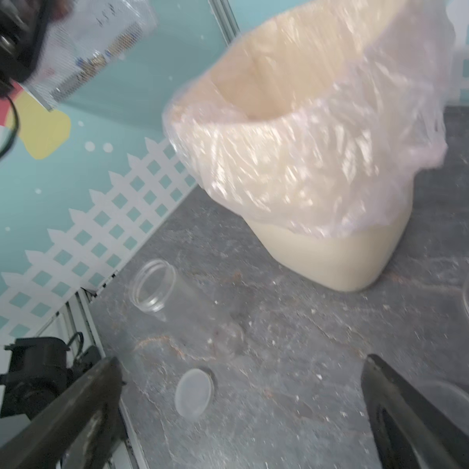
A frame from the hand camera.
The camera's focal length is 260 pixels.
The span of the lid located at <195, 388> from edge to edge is 0.05 m.
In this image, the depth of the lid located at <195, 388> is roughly 0.36 m.
